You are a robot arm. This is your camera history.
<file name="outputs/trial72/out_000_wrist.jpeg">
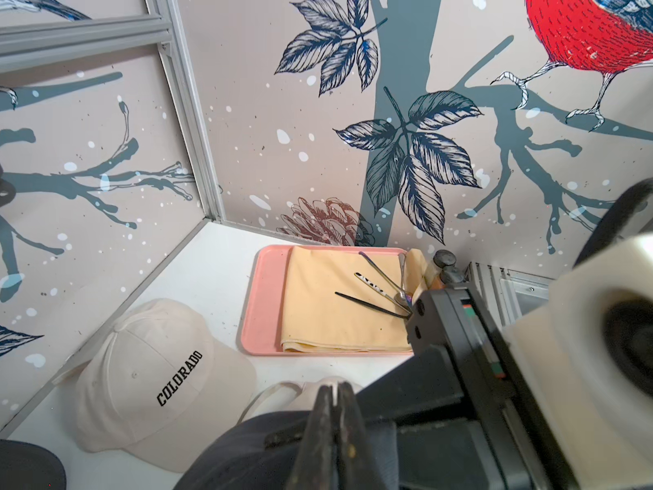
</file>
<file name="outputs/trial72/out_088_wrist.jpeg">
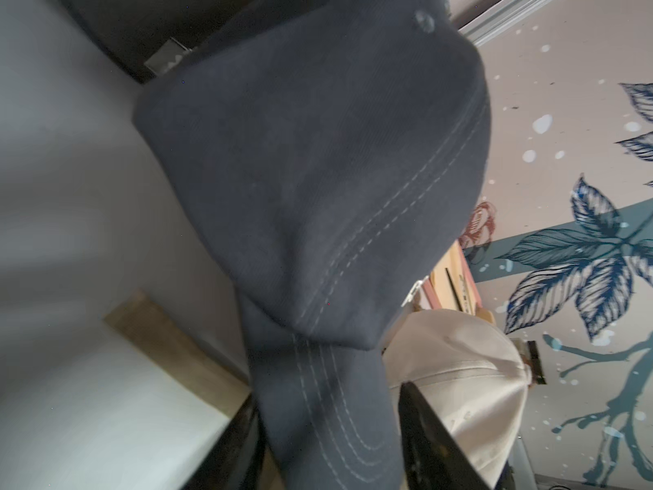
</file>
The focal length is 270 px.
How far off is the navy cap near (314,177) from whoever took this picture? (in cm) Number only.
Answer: 7.0
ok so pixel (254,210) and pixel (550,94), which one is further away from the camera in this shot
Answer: pixel (550,94)
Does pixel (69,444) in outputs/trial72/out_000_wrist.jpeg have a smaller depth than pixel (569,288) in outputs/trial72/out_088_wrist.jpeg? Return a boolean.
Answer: True
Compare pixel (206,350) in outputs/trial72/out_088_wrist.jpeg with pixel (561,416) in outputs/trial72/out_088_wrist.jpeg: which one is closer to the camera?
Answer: pixel (206,350) in outputs/trial72/out_088_wrist.jpeg
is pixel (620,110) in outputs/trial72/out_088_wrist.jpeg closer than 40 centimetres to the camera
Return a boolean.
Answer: False
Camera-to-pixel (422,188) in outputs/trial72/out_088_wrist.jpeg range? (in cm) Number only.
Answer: 8.3
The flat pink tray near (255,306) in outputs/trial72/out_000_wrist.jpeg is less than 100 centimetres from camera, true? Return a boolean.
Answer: True
